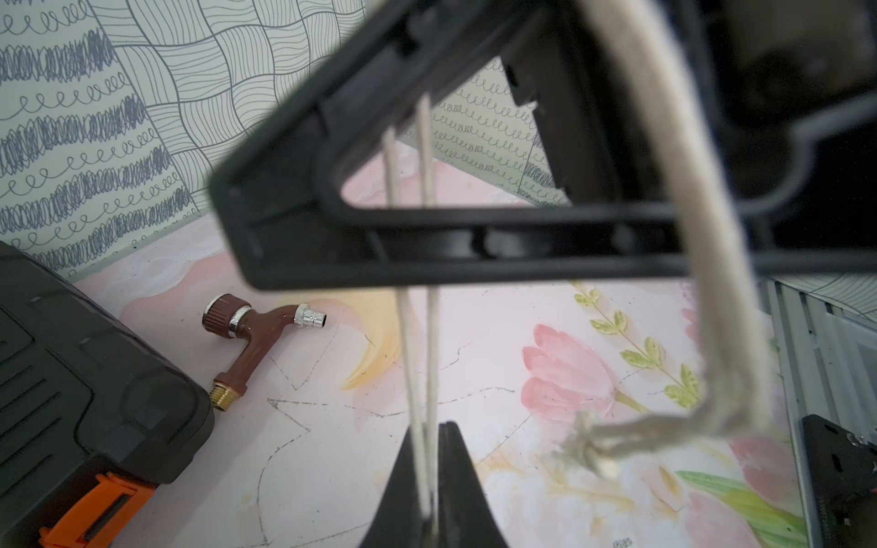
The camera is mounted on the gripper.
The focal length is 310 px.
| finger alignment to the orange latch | Left by 0.20 metres, then down by 0.12 metres |
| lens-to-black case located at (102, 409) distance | 0.20 metres |
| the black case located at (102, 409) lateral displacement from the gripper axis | Left by 0.21 metres |
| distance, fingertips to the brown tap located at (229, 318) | 0.28 metres |
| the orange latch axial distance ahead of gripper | 0.04 metres |
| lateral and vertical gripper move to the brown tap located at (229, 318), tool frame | Left by 0.20 metres, then down by 0.09 metres |
